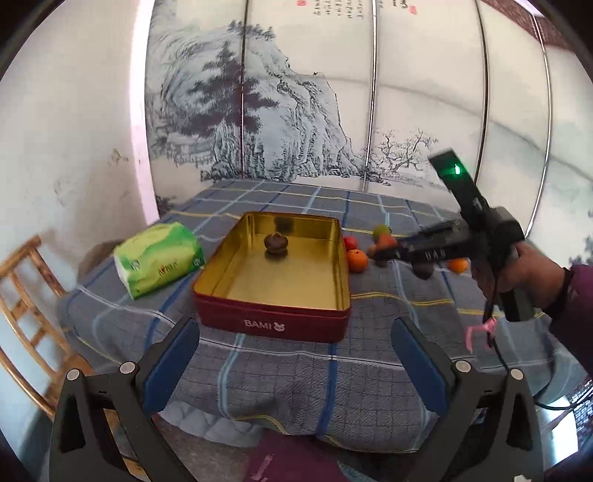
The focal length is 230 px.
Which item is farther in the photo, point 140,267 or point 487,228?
point 140,267

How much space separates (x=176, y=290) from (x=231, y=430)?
0.682ft

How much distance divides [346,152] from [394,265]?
0.597 m

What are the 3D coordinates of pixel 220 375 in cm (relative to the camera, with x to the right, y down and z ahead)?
(-7.4, 12.1, 19.3)

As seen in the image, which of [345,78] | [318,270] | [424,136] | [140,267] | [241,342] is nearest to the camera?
[241,342]

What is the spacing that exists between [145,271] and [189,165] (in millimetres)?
781

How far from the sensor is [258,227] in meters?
0.437

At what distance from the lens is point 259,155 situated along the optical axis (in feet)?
2.783

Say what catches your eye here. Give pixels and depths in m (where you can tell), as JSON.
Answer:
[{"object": "green tissue pack", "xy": [159, 259], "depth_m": 0.285}, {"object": "red tin", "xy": [272, 326], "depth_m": 0.232}, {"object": "wooden chair", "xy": [22, 303]}]

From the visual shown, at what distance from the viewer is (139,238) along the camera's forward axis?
0.290 m

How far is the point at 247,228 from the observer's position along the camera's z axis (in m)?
0.422

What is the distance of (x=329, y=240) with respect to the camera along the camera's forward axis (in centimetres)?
43.4

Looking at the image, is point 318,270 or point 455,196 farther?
point 318,270

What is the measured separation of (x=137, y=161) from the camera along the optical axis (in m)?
0.875

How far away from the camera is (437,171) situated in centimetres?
17.9

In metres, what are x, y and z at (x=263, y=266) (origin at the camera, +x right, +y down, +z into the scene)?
(-0.051, 0.023, 0.364)

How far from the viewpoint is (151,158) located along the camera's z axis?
34.14 inches

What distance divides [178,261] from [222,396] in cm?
20.3
